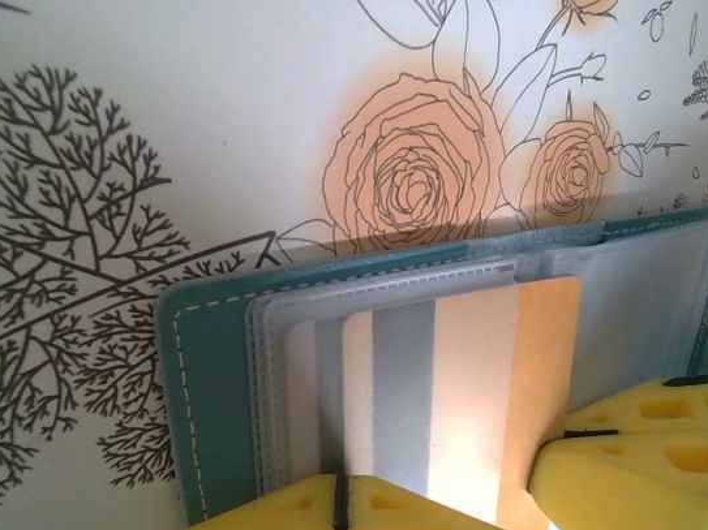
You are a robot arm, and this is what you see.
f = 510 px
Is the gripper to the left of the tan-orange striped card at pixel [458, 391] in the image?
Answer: Yep.
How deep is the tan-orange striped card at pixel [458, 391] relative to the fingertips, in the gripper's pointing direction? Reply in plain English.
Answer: The approach depth from the fingertips to the tan-orange striped card at pixel [458, 391] is about 13 mm.
